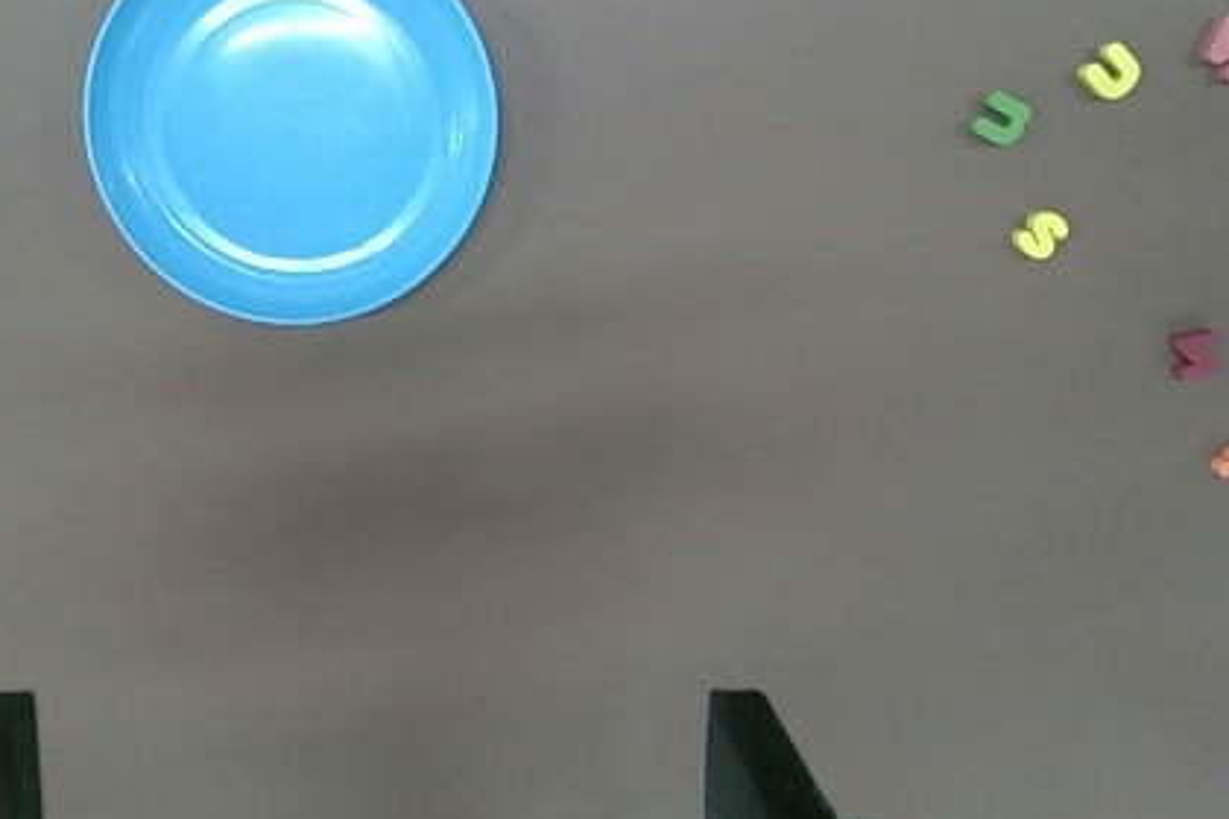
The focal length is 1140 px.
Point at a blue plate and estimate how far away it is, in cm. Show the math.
Location: (294, 97)
Opposite edges: (86, 117), (495, 117)
Size in pixels = 495 - 86 = 409 px
Actual size ≈ 19.7 cm
Depth = focal length × actual size / size in pixels = 1140 × 19.7 / 409 = 54.9 cm
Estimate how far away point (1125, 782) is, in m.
0.651
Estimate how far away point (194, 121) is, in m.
0.560
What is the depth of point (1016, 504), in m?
0.615
